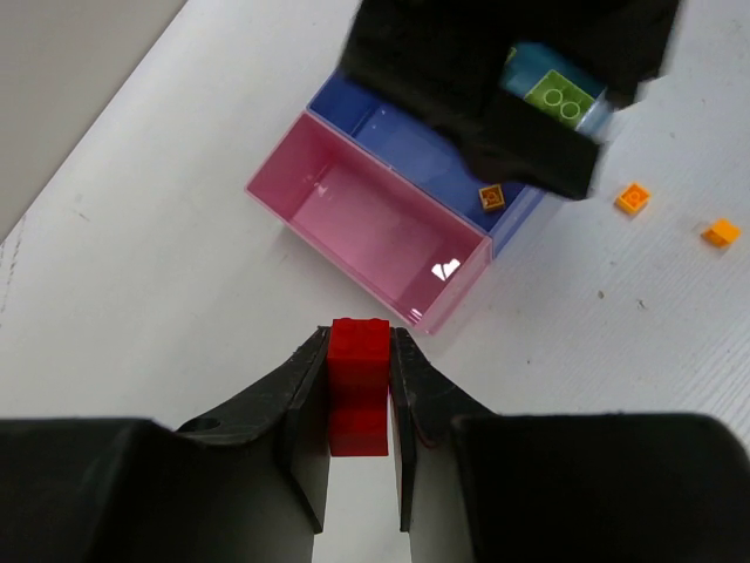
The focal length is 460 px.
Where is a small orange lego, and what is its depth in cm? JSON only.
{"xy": [634, 198], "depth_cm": 32.8}
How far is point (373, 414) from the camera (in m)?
0.124
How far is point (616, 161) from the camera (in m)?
0.339
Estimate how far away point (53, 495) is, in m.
0.030
